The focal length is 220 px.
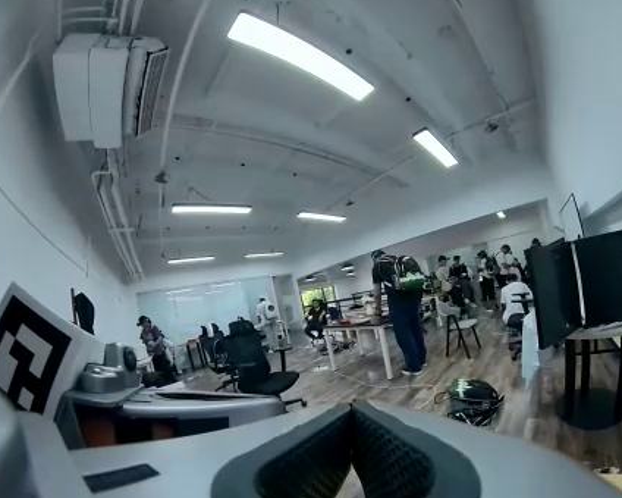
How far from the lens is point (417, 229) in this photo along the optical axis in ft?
14.98

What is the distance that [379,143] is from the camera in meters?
3.39

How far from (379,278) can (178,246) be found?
17.327 ft

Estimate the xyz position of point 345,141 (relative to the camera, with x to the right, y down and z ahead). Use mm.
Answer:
(484, -1665, 3331)

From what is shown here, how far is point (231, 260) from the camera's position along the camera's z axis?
5.87 meters

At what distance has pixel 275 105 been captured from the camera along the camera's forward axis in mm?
2515

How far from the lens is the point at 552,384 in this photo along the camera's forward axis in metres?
0.97

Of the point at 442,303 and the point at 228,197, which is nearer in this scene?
the point at 442,303

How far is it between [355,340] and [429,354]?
227.0 cm

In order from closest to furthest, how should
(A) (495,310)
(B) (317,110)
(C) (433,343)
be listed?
(B) (317,110) → (C) (433,343) → (A) (495,310)

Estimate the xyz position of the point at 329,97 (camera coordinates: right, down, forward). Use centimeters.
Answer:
(15.8, -182.5, 249.9)

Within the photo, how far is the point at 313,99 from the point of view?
2503 millimetres

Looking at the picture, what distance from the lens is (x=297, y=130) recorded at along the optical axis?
297.9cm

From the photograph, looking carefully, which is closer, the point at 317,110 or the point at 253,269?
the point at 317,110

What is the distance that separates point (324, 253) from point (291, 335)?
239.4 cm

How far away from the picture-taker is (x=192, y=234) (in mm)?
5803

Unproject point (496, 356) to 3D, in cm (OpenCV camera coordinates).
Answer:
(224.2, 125.1, 190.4)

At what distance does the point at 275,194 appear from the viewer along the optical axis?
4936 mm

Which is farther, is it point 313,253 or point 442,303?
point 313,253

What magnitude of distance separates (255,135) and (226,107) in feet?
1.78

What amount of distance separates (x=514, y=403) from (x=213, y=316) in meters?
5.90

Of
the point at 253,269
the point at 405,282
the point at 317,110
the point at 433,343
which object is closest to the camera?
the point at 405,282

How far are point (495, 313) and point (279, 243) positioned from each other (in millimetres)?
5713
